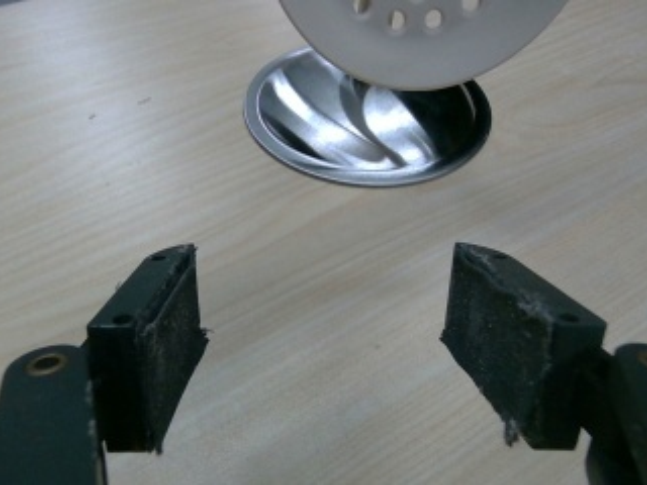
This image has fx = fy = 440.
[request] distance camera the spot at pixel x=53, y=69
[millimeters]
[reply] 323 millimetres
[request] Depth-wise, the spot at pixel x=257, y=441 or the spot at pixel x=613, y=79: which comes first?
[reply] the spot at pixel x=257, y=441
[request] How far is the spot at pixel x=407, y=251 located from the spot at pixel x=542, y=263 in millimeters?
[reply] 61 millimetres
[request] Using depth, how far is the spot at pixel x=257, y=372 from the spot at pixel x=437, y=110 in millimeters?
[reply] 203 millimetres
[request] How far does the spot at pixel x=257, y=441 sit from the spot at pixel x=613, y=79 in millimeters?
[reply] 318 millimetres
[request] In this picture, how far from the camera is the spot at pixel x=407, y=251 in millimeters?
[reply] 210 millimetres
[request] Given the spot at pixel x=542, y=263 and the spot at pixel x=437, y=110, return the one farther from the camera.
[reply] the spot at pixel x=437, y=110
